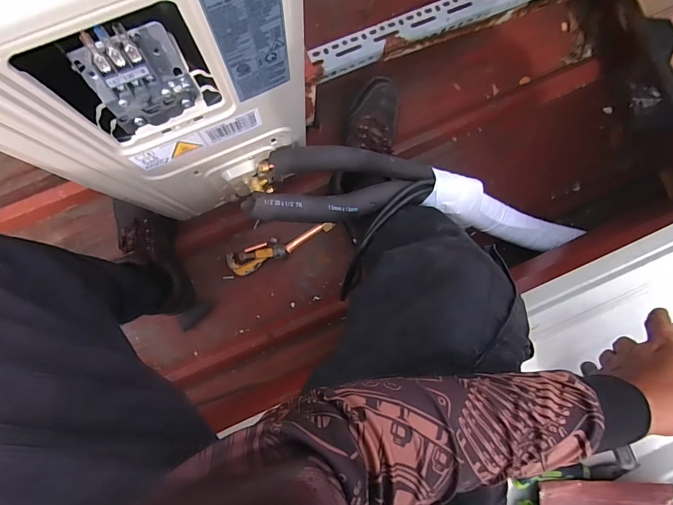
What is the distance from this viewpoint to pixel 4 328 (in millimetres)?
331

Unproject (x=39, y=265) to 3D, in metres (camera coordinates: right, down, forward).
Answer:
(-0.296, 0.013, 0.384)

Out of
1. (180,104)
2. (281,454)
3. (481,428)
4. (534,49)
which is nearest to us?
(281,454)

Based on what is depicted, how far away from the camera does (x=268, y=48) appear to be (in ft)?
1.028

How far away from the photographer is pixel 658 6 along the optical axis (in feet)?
1.626

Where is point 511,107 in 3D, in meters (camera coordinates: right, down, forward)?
(0.392, -0.324, 0.862)

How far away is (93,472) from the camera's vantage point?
0.318m

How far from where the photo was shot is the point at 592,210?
0.869 meters

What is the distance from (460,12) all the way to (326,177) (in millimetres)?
404

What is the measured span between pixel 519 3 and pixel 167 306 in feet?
2.955

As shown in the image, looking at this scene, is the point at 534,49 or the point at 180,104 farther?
the point at 534,49

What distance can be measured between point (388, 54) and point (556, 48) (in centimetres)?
42.3

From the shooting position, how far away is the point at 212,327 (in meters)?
0.870

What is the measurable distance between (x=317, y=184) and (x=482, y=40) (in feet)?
1.625

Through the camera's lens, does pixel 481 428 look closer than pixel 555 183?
Yes

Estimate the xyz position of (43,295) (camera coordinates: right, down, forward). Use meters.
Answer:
(-0.278, 0.041, 0.365)

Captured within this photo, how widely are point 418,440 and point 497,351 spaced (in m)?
0.151

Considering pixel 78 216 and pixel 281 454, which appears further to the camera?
pixel 78 216

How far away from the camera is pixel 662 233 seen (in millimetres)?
482

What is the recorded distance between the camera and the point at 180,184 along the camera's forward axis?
20.47 inches

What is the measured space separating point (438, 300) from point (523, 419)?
5.10 inches

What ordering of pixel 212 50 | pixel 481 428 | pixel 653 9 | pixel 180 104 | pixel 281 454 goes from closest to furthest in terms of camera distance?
pixel 281 454
pixel 481 428
pixel 212 50
pixel 180 104
pixel 653 9

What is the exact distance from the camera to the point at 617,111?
0.831m
